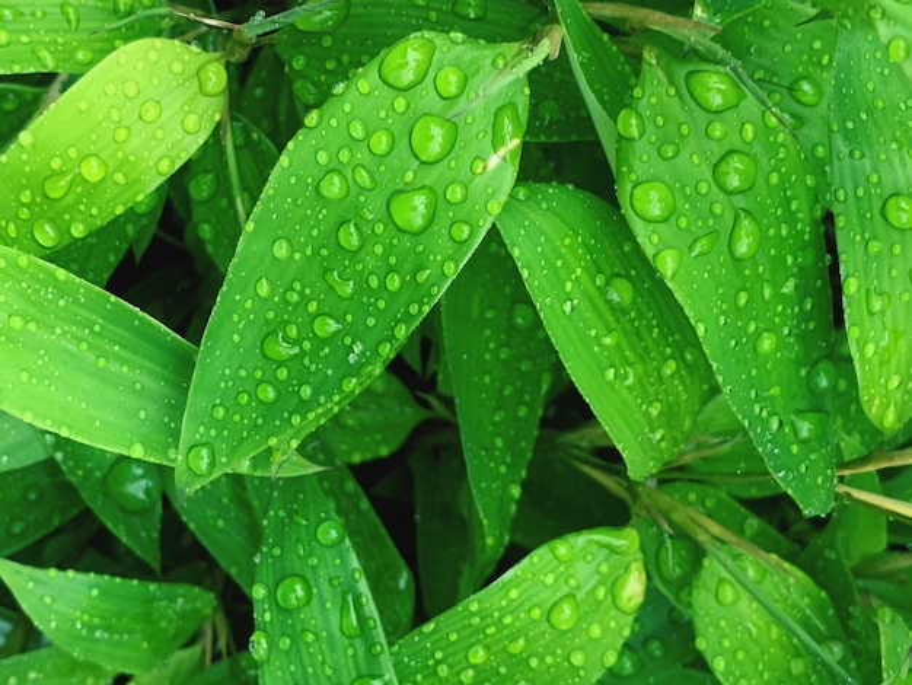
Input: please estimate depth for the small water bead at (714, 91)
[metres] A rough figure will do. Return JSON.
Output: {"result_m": 0.21}
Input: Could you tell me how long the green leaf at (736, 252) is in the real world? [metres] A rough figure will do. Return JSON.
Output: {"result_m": 0.08}
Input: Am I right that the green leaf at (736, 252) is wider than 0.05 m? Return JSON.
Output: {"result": false}
